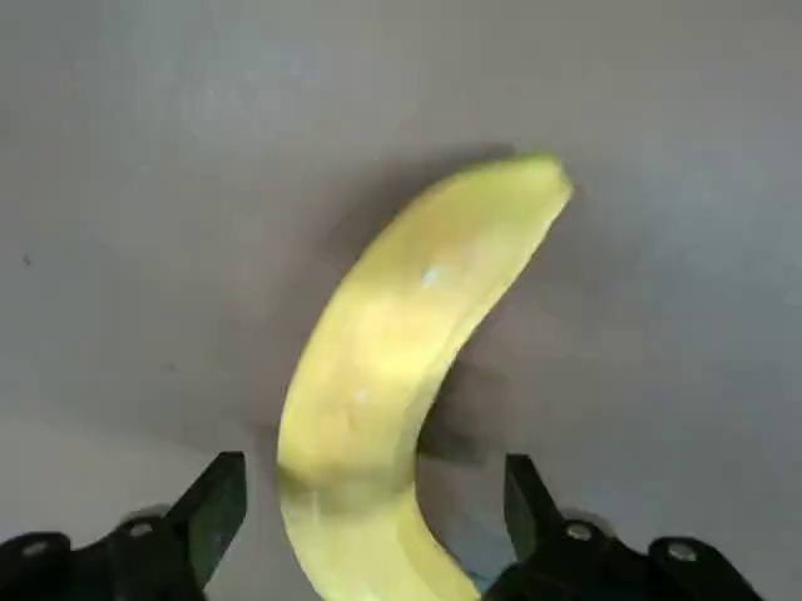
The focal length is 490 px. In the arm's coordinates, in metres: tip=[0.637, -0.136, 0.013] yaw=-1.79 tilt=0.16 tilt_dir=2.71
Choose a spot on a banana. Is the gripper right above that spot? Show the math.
Banana: pixel (402, 377)
Where the gripper would land: (377, 464)
Gap right in the picture ≈ 0.010 m
Gap up in the picture ≈ 0.039 m
Picture right, in the arm's axes = (cos(yaw), sin(yaw)) = (cos(-1.79), sin(-1.79)) = (-0.217, -0.976)
Picture up, in the arm's axes = (-sin(yaw), cos(yaw)) = (0.976, -0.217)
Move = gap right · picture right + gap up · picture up = 0.010 · (-0.217, -0.976) + 0.039 · (0.976, -0.217) = (0.036, -0.018) m
Target = tip + move = (0.637, -0.136) + (0.036, -0.018) = (0.673, -0.154) m
Length of the move = √(0.036² + (-0.018)²) = 0.040 m
Lined up (within 0.02 m)? 0.040 ≥ 0.02, so no
